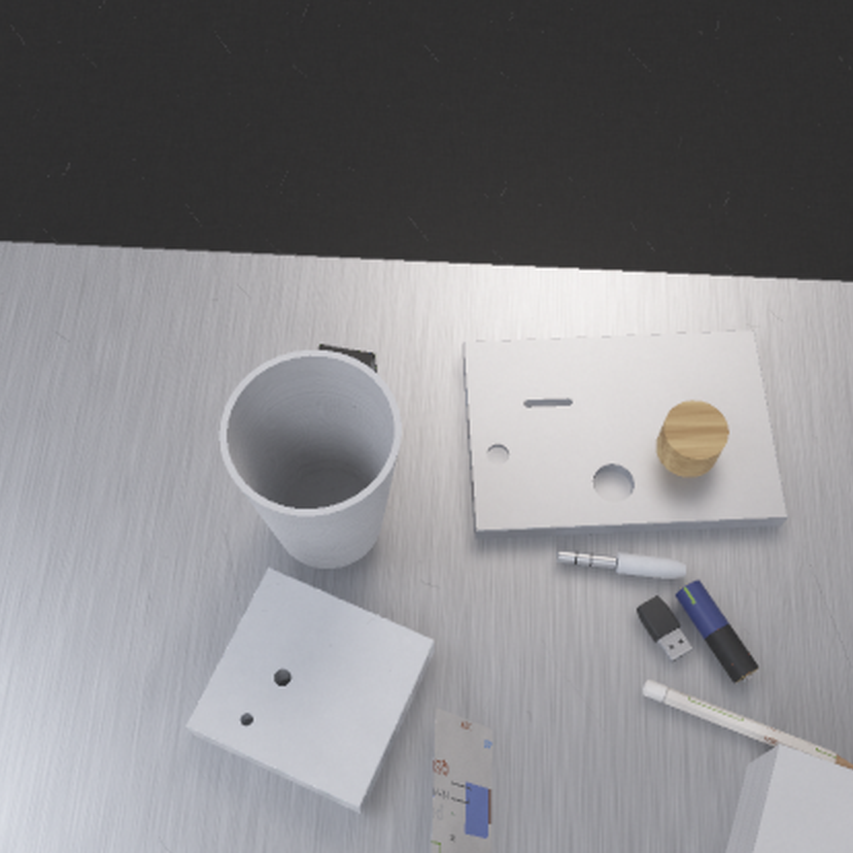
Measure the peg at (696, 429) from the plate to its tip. 2.4 cm.
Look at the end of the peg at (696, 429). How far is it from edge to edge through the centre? 3.2 cm.
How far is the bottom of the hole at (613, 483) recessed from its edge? 0.9 cm.
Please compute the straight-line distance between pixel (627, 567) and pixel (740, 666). 7.0 cm.
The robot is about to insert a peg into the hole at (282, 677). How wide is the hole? 0.8 cm.
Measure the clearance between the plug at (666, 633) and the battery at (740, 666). 0.6 cm.
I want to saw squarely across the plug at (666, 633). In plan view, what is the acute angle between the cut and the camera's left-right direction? 30 degrees.
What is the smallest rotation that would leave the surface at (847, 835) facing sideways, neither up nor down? 90 degrees.
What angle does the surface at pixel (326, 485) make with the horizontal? 0 degrees.
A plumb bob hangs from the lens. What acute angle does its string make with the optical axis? 24 degrees.
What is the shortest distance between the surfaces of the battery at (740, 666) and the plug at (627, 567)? 0.5 cm.
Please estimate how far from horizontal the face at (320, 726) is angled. 0 degrees.
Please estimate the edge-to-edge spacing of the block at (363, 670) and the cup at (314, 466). 1.1 cm.
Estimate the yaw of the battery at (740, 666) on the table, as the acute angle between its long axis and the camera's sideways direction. 60 degrees.
